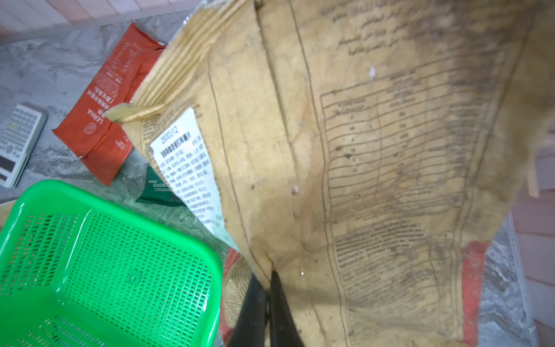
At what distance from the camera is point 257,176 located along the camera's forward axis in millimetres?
87

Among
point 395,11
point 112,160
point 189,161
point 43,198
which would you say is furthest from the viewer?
point 112,160

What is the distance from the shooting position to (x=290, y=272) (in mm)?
96

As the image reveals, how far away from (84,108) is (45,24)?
30.6cm

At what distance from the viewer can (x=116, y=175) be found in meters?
0.41

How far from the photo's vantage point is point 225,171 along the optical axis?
3.54 inches

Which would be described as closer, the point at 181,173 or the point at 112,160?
the point at 181,173

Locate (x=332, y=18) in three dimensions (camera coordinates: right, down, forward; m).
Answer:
(0.024, -0.051, 0.069)

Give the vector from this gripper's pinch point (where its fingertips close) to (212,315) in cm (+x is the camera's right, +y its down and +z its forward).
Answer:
(-7.2, 12.7, 16.0)

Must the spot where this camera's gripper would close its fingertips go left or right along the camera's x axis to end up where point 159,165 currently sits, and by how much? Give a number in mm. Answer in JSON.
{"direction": "left", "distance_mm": 56}

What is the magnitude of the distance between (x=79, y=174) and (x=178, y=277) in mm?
304

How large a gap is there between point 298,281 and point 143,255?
1.270 feet

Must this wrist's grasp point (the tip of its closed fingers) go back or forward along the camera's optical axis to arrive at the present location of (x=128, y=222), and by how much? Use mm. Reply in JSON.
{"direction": "forward", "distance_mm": 194}

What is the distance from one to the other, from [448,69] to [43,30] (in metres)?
0.83

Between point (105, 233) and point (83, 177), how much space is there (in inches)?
5.01

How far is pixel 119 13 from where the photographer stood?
487 mm

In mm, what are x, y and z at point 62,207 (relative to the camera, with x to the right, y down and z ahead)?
(-375, 62, 355)

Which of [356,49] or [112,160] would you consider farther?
[112,160]

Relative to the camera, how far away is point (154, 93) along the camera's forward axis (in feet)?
0.29

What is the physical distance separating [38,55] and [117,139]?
0.35m

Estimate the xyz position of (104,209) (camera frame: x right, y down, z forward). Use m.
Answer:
(-0.246, 0.054, 0.294)

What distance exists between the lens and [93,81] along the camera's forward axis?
43.5 cm

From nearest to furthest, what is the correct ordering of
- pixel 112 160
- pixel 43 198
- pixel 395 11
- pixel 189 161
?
pixel 395 11
pixel 189 161
pixel 43 198
pixel 112 160

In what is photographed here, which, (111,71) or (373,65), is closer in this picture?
(373,65)

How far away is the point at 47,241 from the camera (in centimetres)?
35.6

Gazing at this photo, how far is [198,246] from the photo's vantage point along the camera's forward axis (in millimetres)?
266

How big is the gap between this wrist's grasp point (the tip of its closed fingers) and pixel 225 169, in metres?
0.06
